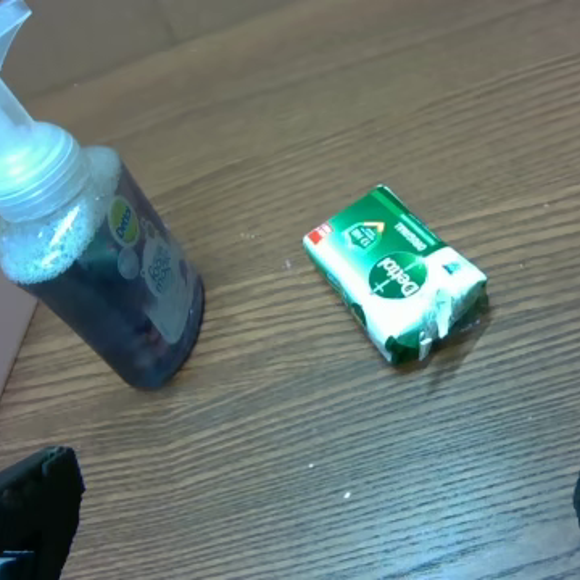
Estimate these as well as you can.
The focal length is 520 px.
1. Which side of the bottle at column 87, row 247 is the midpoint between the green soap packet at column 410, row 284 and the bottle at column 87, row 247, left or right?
right
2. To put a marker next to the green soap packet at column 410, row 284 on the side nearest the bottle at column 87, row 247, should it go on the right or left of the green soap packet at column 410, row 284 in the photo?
left
